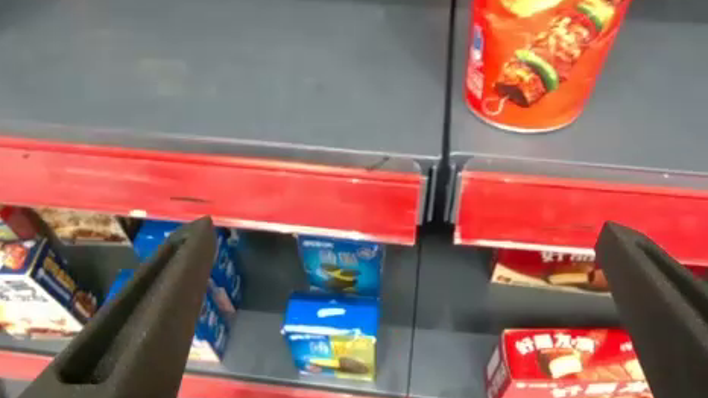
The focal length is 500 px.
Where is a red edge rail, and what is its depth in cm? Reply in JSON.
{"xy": [263, 195], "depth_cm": 26.7}
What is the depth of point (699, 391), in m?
0.086
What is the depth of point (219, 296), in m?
0.574
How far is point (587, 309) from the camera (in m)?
0.624
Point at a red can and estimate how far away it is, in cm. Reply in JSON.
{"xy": [547, 20], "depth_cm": 21.4}
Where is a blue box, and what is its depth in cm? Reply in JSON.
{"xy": [331, 325], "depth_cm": 49.4}
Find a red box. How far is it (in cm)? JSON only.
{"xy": [561, 369], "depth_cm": 48.5}
